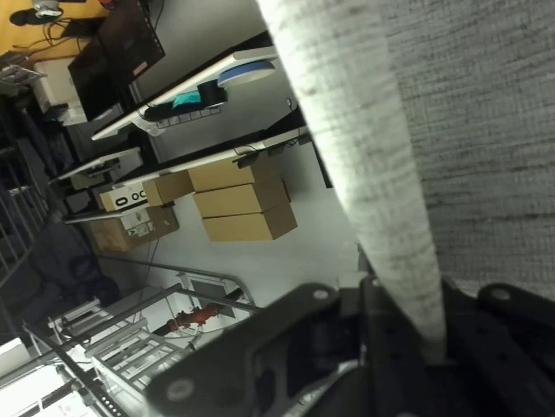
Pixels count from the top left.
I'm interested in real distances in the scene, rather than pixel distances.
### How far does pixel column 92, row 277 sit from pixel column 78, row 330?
1.59 meters

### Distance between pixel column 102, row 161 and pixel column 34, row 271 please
1.68 meters

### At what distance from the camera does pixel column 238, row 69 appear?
1.61 meters

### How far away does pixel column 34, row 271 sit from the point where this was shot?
4.10 meters

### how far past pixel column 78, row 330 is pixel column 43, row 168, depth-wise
1.16 meters

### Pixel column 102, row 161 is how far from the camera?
3.13 meters

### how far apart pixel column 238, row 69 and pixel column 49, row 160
3.13 meters

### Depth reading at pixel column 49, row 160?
4.05 meters

